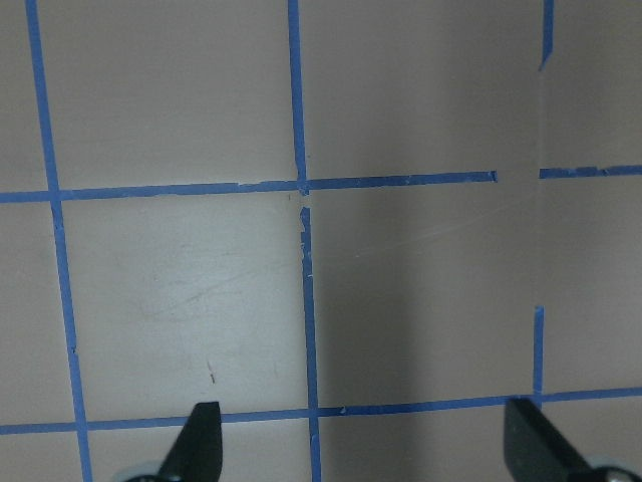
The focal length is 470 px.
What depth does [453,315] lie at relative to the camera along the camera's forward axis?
48.0 centimetres

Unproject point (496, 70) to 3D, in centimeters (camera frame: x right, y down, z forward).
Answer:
(16.6, -16.5, 44.7)

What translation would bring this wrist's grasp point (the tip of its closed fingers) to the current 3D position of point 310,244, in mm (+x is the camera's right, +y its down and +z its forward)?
(-26, -56, 303)

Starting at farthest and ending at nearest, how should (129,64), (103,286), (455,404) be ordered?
(455,404)
(103,286)
(129,64)

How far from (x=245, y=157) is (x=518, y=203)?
27.4 centimetres

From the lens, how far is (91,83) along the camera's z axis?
432 mm

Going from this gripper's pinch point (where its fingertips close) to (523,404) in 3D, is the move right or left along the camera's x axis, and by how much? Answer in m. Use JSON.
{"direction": "right", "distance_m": 0.046}

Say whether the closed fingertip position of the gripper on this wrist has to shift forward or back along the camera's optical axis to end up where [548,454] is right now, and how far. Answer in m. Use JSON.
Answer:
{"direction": "back", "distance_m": 0.045}

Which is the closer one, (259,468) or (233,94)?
(233,94)

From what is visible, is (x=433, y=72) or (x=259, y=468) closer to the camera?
(x=433, y=72)

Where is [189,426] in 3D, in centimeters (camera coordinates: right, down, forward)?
(-3.7, 5.1, 12.8)

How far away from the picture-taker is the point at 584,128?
45.8 centimetres

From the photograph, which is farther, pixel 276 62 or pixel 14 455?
pixel 14 455

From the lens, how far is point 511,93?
1.478ft

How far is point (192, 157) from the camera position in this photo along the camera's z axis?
1.462ft

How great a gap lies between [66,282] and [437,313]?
1.222ft

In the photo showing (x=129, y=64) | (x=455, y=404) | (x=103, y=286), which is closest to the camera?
(x=129, y=64)

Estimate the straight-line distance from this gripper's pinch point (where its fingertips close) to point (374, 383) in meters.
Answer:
0.340

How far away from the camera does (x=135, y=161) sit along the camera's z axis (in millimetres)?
444

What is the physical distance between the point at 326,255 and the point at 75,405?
29.9 cm

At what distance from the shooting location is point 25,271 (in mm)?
454

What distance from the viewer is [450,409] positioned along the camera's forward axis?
1.621ft

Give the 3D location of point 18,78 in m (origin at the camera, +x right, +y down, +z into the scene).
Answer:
(-0.283, -0.152, 0.429)

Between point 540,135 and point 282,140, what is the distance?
0.829ft

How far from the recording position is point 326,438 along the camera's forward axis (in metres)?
0.493

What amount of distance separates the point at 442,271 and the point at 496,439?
19.6cm

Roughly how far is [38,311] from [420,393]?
1.300 feet
